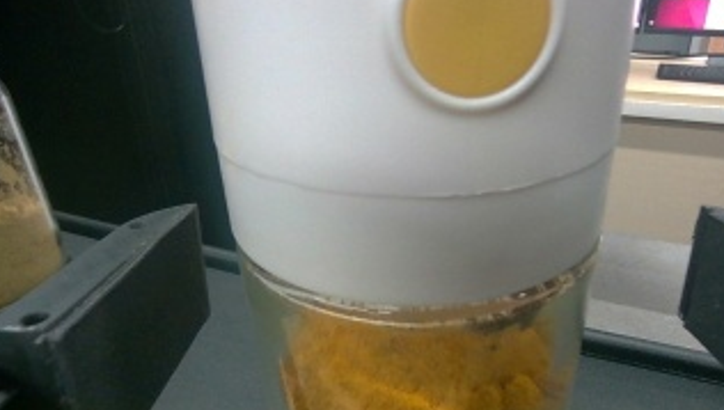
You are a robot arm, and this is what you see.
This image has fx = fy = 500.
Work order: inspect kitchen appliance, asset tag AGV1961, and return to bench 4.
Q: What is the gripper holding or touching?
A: Nothing that can be seen
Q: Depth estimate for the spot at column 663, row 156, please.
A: 1.233 m, roughly.
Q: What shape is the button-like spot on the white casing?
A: Round
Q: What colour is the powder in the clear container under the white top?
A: The powder is orange-yellow.
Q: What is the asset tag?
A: AGV1961
